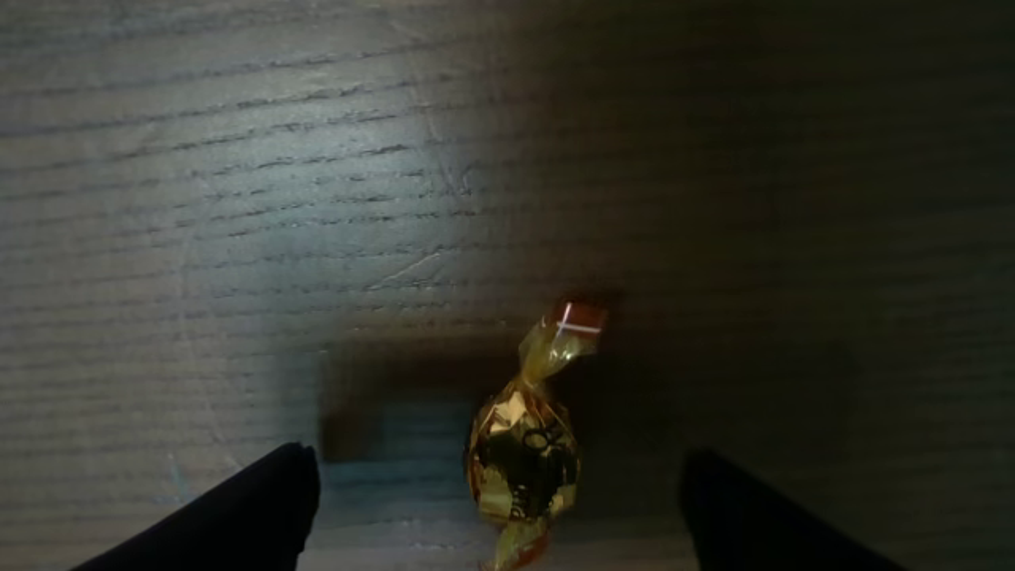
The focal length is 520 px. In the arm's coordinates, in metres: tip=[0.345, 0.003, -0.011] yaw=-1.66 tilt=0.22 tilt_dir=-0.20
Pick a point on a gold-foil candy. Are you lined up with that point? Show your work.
Gold-foil candy: pixel (520, 452)
Going straight down, the gripper lands at: (506, 449)
Offset right in the image ≈ 0.002 m
Offset up in the image ≈ 0.005 m
Image right, in the arm's axes = (cos(yaw), sin(yaw)) = (cos(-1.66), sin(-1.66)) = (-0.089, -0.996)
Image up, in the arm's axes = (-sin(yaw), cos(yaw)) = (0.996, -0.089)
Move = offset right × image right + offset up × image up = 0.002 × (-0.089, -0.996) + 0.005 × (0.996, -0.089) = (0.005, -0.002) m
Target = tip + move = (0.345, 0.003) + (0.005, -0.002) = (0.350, 0.001) m
Distance to move = √(0.005² + (-0.002)²) = 0.005 m
Lined up (within 0.02 m)? 0.005 < 0.02, so yes
